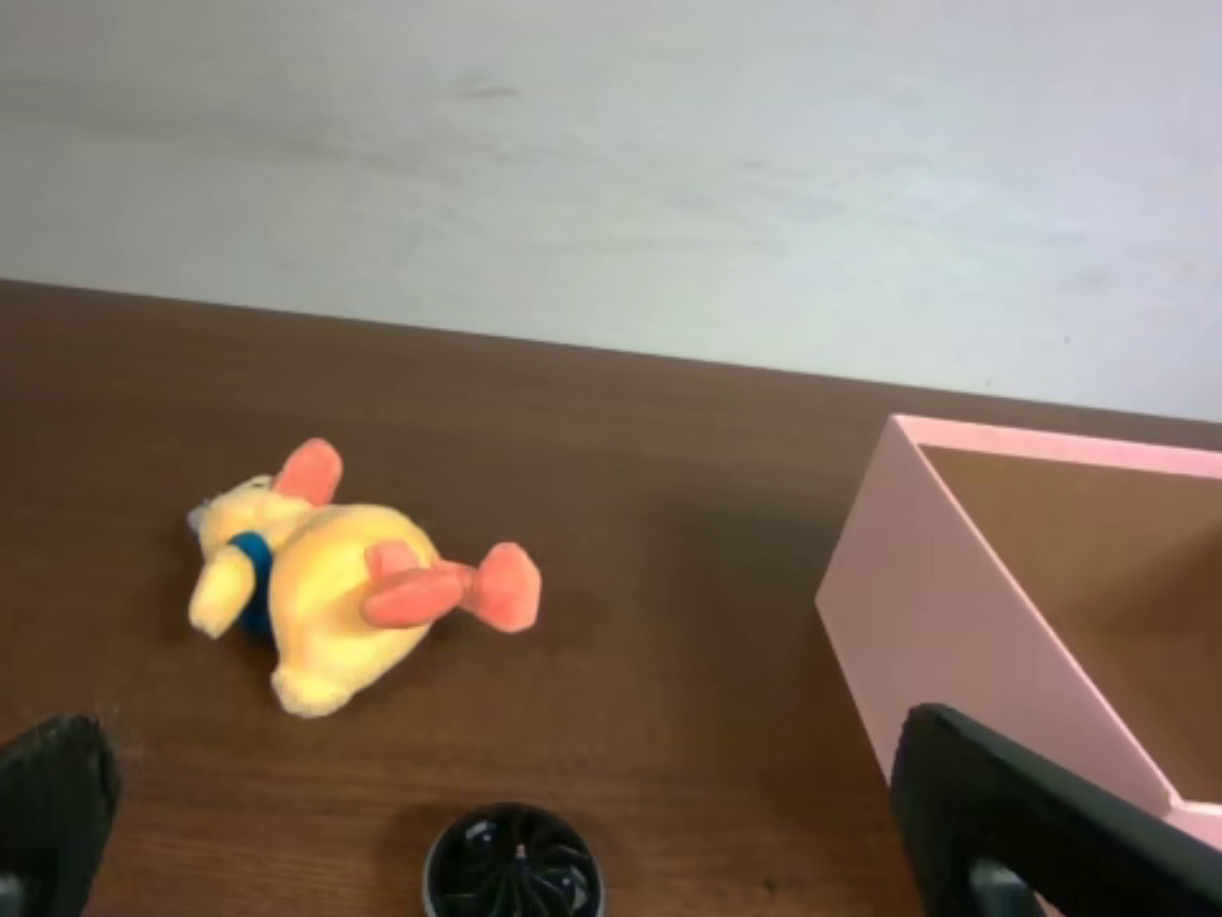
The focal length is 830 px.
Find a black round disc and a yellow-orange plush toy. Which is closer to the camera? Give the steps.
Black round disc: at (510, 857), depth: about 24.2 cm
Yellow-orange plush toy: at (334, 582), depth: about 29.4 cm
Depths: 24.2 < 29.4
Answer: black round disc
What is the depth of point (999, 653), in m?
0.253
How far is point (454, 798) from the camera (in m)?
0.282
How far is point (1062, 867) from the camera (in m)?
0.068
